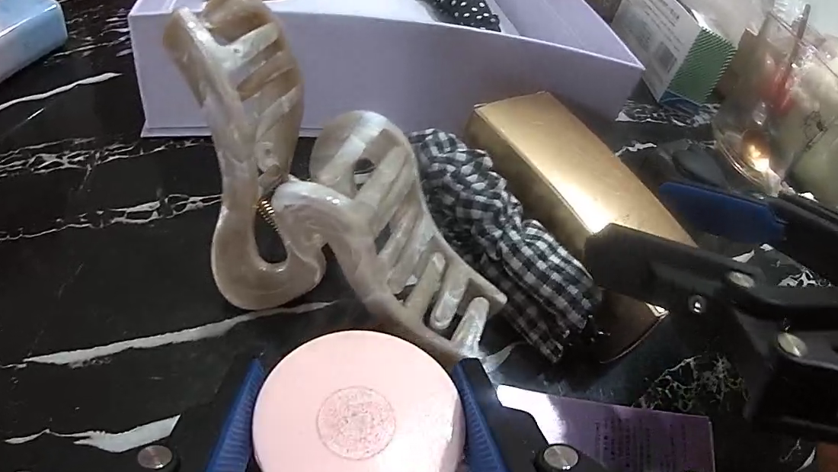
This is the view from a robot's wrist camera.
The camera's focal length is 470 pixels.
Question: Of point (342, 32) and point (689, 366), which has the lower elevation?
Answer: It's point (689, 366).

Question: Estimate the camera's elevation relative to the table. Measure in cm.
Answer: It's 13.4 centimeters up.

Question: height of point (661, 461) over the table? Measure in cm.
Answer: It's 1.7 centimeters up.

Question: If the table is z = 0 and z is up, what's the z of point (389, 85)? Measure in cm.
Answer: It's 3.0 centimeters up.

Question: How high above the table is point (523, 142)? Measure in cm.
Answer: Its height is 3.8 centimeters.

